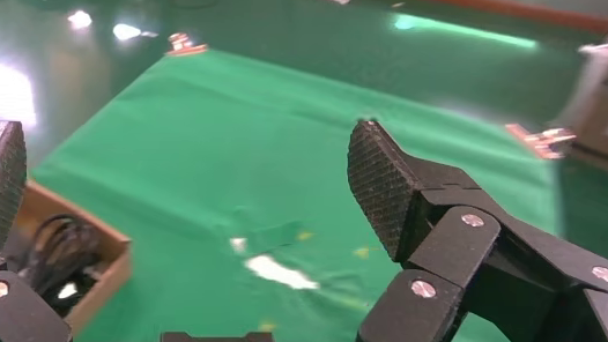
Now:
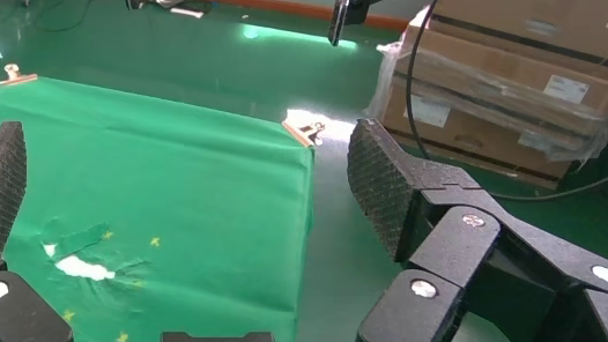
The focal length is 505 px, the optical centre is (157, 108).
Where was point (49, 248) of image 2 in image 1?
[236, 243]
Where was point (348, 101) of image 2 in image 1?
[527, 109]
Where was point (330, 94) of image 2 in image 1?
[503, 99]
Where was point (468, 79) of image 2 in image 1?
out of view
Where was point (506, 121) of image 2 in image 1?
out of view
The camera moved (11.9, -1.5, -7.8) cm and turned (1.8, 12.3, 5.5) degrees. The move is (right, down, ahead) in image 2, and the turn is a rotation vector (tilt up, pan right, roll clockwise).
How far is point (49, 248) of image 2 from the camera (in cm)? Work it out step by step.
Same point in image 1: (236, 243)
Lens distortion: small
With the camera's turn undone = (236, 243) rotated by (-1.8, -12.3, -5.5) degrees = (141, 255)
Parallax in x = 141 - 49 = 92 px
Pixels from centre = 141 - 157 = -16 px
Depth = (focal length * move right - pixels from centre * move ahead) / parallax = (505 * 11.9 - (-16) * (-7.8)) / 92 = (6009.5 - 124.8) / 92 = 5884.7 / 92 = 64.0 cm
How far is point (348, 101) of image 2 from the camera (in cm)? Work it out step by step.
Same point in image 1: (527, 109)
Lens distortion: small
With the camera's turn undone = (527, 109) rotated by (-1.8, -12.3, -5.5) degrees = (380, 97)
Parallax in x = 380 - 348 = 32 px
Pixels from centre = 380 - 157 = 223 px
Depth = (focal length * move right - pixels from centre * move ahead) / parallax = (505 * 11.9 - 223 * (-7.8)) / 32 = (6009.5 - (-1739.4)) / 32 = 7748.9 / 32 = 242.2 cm
